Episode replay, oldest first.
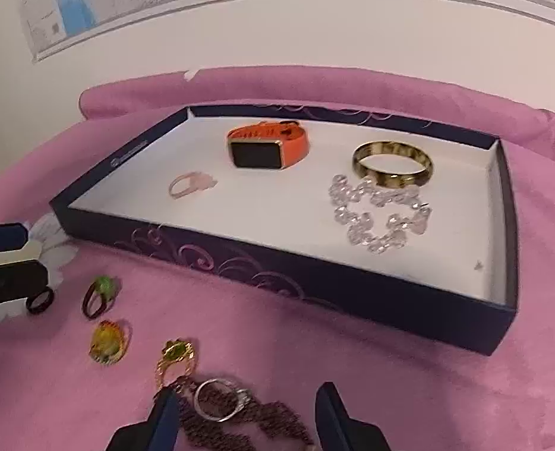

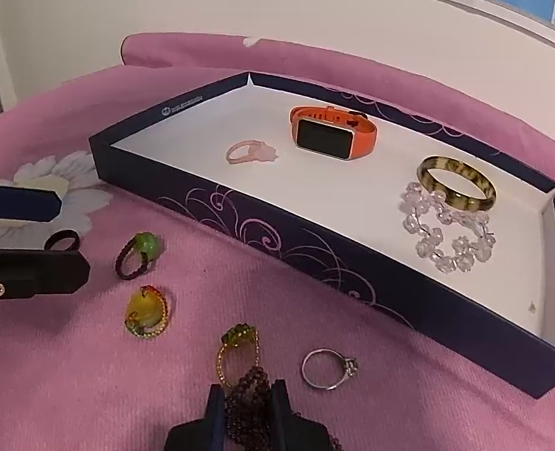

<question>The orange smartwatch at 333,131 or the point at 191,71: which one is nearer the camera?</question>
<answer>The orange smartwatch at 333,131.</answer>
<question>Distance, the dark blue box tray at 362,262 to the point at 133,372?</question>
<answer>~4.0 inches.</answer>
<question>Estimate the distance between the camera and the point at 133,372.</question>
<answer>~4.9 inches.</answer>
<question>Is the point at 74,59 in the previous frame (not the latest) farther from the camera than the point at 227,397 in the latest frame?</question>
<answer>Yes.</answer>
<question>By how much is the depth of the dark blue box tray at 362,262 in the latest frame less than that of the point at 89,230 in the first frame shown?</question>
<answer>3.2 inches.</answer>
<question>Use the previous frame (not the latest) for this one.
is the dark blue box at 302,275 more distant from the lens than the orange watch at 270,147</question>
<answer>No.</answer>
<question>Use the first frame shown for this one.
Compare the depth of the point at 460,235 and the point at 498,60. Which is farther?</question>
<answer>The point at 498,60.</answer>
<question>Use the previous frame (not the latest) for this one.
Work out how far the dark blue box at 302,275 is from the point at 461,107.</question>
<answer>~10.5 inches.</answer>
